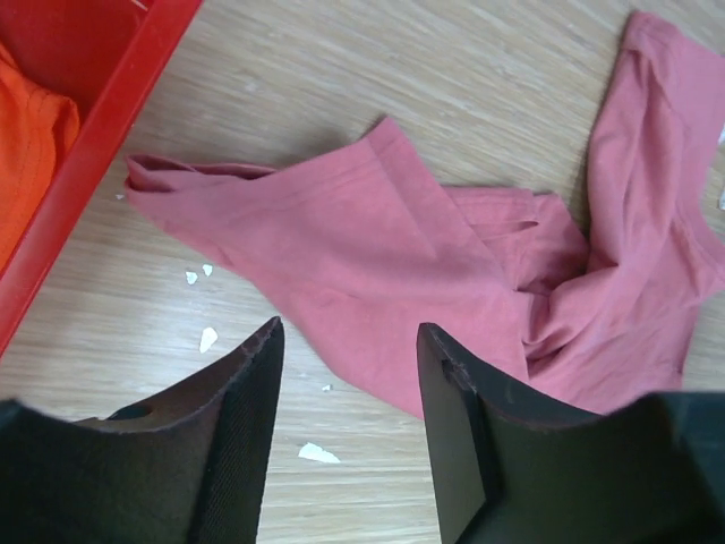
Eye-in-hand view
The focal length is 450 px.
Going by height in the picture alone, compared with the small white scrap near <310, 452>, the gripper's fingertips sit higher.
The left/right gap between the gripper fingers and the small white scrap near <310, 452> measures 0.036m to the left.
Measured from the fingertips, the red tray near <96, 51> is 0.199m away.
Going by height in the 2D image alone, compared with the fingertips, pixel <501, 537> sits lower.
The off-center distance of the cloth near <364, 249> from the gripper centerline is 0.005m to the right.
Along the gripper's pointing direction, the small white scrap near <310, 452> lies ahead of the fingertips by 0.028m.
